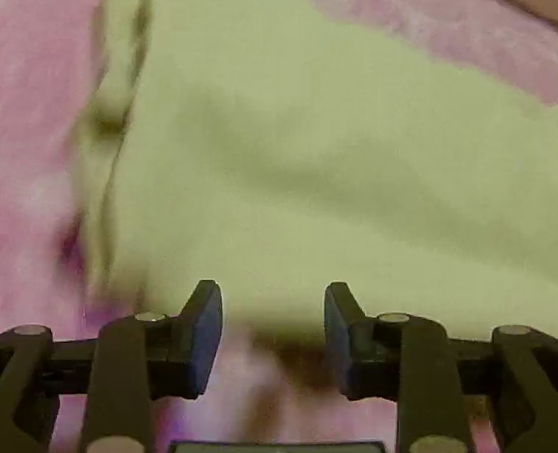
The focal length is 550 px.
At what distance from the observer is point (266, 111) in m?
0.251

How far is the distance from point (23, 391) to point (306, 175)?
0.184 meters

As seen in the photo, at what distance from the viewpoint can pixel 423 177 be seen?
0.914 feet

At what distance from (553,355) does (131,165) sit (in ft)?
0.538

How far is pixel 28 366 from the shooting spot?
81 mm

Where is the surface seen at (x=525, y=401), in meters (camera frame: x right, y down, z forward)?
(0.036, 0.027, 0.073)

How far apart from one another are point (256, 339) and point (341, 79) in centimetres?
16.5

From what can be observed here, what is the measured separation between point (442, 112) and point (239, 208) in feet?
0.554

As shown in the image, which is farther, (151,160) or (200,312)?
(151,160)

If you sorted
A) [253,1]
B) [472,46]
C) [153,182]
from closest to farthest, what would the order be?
[153,182], [253,1], [472,46]

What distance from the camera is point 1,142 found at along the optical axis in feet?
0.730

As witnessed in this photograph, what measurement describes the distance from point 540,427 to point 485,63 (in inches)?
21.47

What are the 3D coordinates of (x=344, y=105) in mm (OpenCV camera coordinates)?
(35, -64, 284)

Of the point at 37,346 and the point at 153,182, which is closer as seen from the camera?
the point at 37,346

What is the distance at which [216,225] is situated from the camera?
213 millimetres

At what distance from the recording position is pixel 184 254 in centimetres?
20.0

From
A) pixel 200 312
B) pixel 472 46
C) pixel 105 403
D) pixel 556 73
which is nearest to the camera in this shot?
pixel 105 403

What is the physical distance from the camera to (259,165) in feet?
0.778

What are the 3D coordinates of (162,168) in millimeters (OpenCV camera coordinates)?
(-45, -22, 212)

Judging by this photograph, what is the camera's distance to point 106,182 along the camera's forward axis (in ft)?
0.707

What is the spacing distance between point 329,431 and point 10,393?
0.447 feet

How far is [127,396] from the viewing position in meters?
0.077

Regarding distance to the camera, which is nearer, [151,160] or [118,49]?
[151,160]
